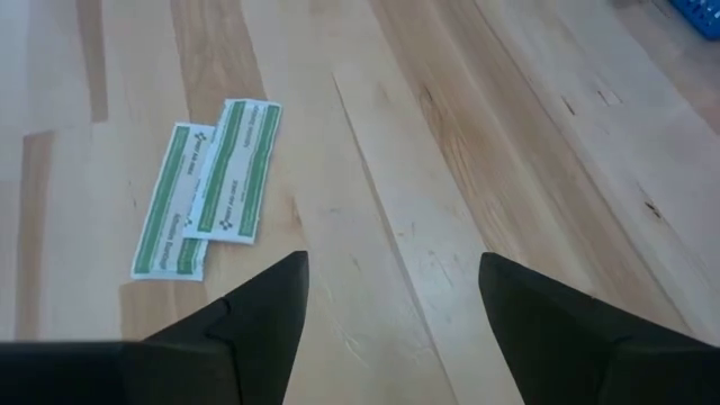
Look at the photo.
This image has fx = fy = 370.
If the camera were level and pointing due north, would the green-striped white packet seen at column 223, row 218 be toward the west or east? west
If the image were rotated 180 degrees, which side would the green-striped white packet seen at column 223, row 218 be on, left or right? right
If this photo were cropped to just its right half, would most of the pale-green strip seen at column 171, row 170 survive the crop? no
